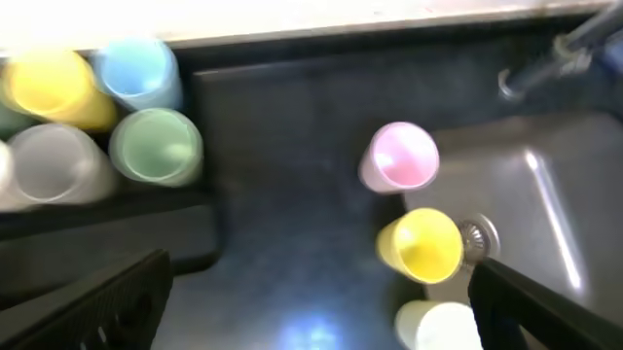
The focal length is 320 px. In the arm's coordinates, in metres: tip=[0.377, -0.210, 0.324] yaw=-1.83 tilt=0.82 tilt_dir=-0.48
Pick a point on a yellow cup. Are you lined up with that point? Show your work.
Yellow cup: pixel (49, 87)
Going straight down, the gripper lands at: (260, 284)
Error right in the picture ≈ -0.234 m
Error up in the picture ≈ 0.182 m
Picture right, in the arm's axes = (cos(yaw), sin(yaw)) = (cos(-1.83), sin(-1.83)) = (-0.256, -0.967)
Picture up, in the arm's axes = (-sin(yaw), cos(yaw)) = (0.967, -0.256)
Move = error right · picture right + error up · picture up = -0.234 · (-0.256, -0.967) + 0.182 · (0.967, -0.256) = (0.236, 0.180) m
Target = tip + move = (0.377, -0.210) + (0.236, 0.180) = (0.613, -0.030) m
Length of the move = √(0.236² + 0.180²) = 0.297 m
Lined up (within 0.02 m)? 0.297 ≥ 0.02, so no
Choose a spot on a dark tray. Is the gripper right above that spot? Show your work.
Dark tray: pixel (107, 233)
Going straight down, the gripper lands at: (260, 284)
Error right in the picture ≈ -0.180 m
Error up in the picture ≈ 0.048 m
Picture right, in the arm's axes = (cos(yaw), sin(yaw)) = (cos(-1.83), sin(-1.83)) = (-0.256, -0.967)
Picture up, in the arm's axes = (-sin(yaw), cos(yaw)) = (0.967, -0.256)
Move = error right · picture right + error up · picture up = -0.180 · (-0.256, -0.967) + 0.048 · (0.967, -0.256) = (0.092, 0.162) m
Target = tip + move = (0.377, -0.210) + (0.092, 0.162) = (0.469, -0.048) m
Length of the move = √(0.092² + 0.162²) = 0.186 m
Lined up (within 0.02 m)? 0.186 ≥ 0.02, so no
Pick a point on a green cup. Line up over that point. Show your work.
Green cup: pixel (156, 146)
Going straight down, the gripper lands at: (260, 284)
Error right in the picture ≈ -0.125 m
Error up in the picture ≈ 0.135 m
Picture right, in the arm's axes = (cos(yaw), sin(yaw)) = (cos(-1.83), sin(-1.83)) = (-0.256, -0.967)
Picture up, in the arm's axes = (-sin(yaw), cos(yaw)) = (0.967, -0.256)
Move = error right · picture right + error up · picture up = -0.125 · (-0.256, -0.967) + 0.135 · (0.967, -0.256) = (0.163, 0.086) m
Target = tip + move = (0.377, -0.210) + (0.163, 0.086) = (0.540, -0.124) m
Length of the move = √(0.163² + 0.086²) = 0.184 m
Lined up before moving (within 0.02 m)? 0.184 ≥ 0.02, so no
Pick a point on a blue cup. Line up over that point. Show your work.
Blue cup: pixel (141, 72)
Going straight down, the gripper lands at: (260, 284)
Error right in the picture ≈ -0.153 m
Error up in the picture ≈ 0.217 m
Picture right, in the arm's axes = (cos(yaw), sin(yaw)) = (cos(-1.83), sin(-1.83)) = (-0.256, -0.967)
Picture up, in the arm's axes = (-sin(yaw), cos(yaw)) = (0.967, -0.256)
Move = error right · picture right + error up · picture up = -0.153 · (-0.256, -0.967) + 0.217 · (0.967, -0.256) = (0.249, 0.092) m
Target = tip + move = (0.377, -0.210) + (0.249, 0.092) = (0.626, -0.118) m
Length of the move = √(0.249² + 0.092²) = 0.265 m
Lined up before moving (within 0.02 m)? 0.265 ≥ 0.02, so no
